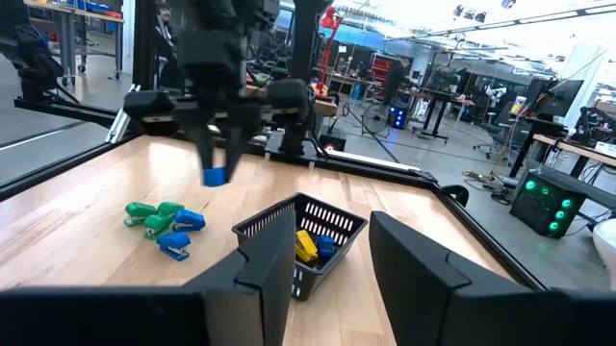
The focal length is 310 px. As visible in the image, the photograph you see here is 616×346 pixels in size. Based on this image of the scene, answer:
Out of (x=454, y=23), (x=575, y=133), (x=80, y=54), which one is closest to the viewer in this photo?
(x=575, y=133)

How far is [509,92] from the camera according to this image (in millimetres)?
4486

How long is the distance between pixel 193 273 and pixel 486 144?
5178 millimetres

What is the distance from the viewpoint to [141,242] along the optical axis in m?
0.37

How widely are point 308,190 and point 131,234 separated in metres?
0.33

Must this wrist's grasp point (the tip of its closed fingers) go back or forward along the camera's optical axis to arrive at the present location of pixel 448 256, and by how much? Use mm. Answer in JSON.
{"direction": "back", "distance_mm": 37}

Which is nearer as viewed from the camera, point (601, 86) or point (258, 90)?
point (258, 90)

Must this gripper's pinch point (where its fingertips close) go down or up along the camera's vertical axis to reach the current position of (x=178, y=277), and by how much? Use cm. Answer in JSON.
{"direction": "down", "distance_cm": 9.2}

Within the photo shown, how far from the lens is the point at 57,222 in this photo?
368 millimetres

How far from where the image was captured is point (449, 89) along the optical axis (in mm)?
4667

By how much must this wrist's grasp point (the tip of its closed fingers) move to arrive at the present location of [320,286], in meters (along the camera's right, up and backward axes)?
(0.005, -0.114, -0.253)

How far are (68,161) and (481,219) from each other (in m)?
3.00

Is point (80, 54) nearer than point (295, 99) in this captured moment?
No

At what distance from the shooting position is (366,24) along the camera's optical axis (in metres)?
4.40

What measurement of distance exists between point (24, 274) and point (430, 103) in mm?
5073

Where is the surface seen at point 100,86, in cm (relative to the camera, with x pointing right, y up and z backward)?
(-220.2, 91.6, -331.1)

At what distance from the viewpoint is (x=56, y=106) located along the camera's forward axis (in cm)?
72.1

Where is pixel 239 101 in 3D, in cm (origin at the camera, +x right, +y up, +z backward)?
(-7.1, 7.6, -33.1)

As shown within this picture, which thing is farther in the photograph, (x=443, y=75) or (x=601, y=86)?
(x=443, y=75)

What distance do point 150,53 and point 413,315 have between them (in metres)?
0.76

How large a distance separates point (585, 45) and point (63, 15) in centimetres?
578.6

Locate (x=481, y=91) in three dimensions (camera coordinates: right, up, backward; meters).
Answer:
(2.645, 1.221, -4.682)

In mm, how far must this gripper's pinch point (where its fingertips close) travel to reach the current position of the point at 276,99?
248

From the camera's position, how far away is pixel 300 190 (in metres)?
0.61

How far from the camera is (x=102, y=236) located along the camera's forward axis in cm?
36.1

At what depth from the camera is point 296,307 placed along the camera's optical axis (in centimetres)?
32.5

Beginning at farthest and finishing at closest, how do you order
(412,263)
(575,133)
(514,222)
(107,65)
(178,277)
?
(107,65) → (575,133) → (514,222) → (178,277) → (412,263)
